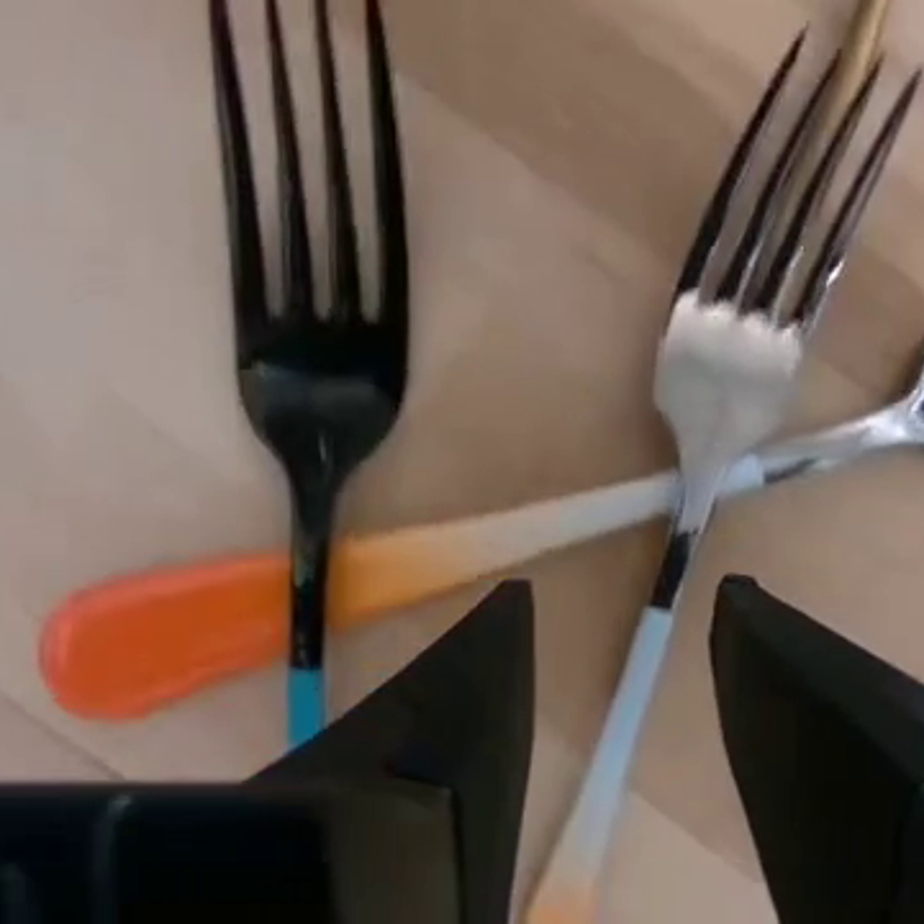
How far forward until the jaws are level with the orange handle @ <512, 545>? 2.0cm.
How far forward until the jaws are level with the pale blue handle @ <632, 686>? 1.6cm.
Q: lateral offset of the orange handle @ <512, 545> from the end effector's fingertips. Left: 1.7cm.
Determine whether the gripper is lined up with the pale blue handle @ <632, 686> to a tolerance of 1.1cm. No.
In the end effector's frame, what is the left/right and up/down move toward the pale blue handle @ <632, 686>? Right: 0.2cm, down: 2.4cm.
